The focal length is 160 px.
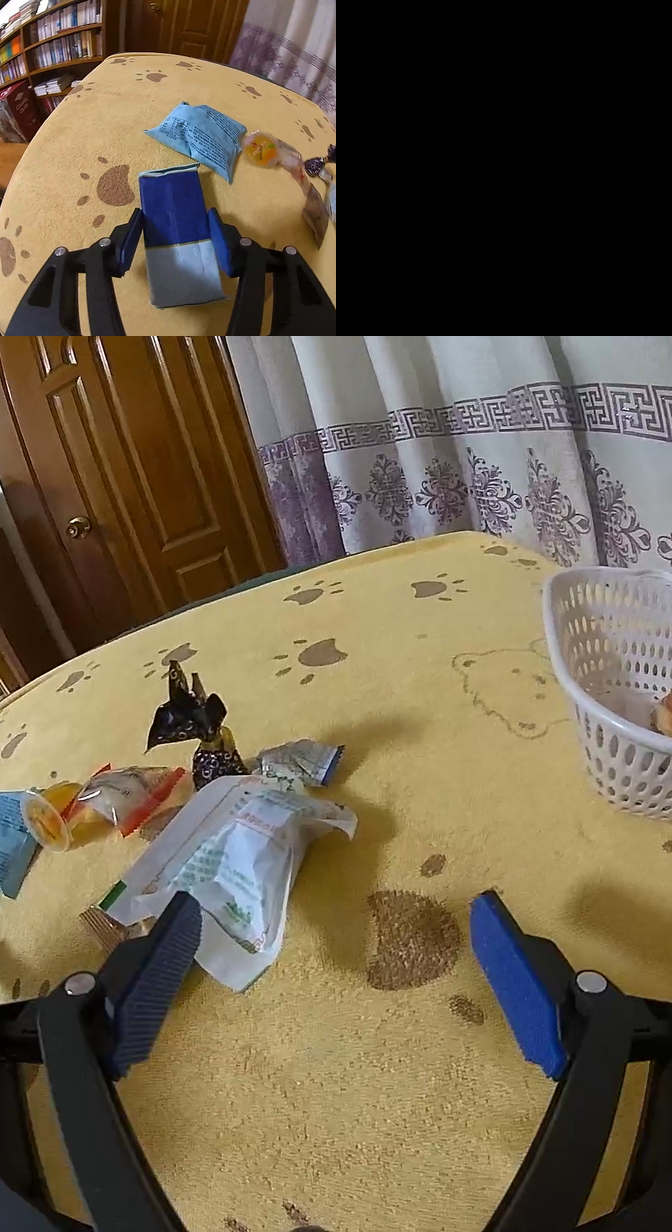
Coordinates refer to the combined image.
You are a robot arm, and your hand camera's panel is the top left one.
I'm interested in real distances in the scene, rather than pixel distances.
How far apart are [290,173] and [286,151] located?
0.04 meters

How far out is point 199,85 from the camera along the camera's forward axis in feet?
0.90

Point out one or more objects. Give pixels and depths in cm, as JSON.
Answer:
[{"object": "orange jelly cup", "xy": [261, 151], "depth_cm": 16.2}, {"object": "yellow paw-print table", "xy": [73, 145], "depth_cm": 16.9}, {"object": "light blue packet", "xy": [200, 137], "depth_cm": 15.2}]

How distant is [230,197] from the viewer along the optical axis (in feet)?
0.49

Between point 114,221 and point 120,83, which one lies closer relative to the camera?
point 114,221

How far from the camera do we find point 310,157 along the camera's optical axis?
206 mm

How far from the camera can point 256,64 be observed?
2.092ft

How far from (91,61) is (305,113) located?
1.20 metres

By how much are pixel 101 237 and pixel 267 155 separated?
194 millimetres

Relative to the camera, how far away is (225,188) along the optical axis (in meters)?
0.16

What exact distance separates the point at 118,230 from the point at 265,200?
15.4 cm

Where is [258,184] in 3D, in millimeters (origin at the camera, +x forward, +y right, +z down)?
(163, 105, 19)

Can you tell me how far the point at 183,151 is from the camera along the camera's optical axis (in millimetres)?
165

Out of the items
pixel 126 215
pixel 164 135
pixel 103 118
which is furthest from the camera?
pixel 103 118

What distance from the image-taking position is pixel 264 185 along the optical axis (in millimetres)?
162

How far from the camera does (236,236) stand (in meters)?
0.08

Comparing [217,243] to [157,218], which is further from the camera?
[157,218]

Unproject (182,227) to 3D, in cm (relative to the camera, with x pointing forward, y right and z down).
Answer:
(10.7, 1.0, 4.2)
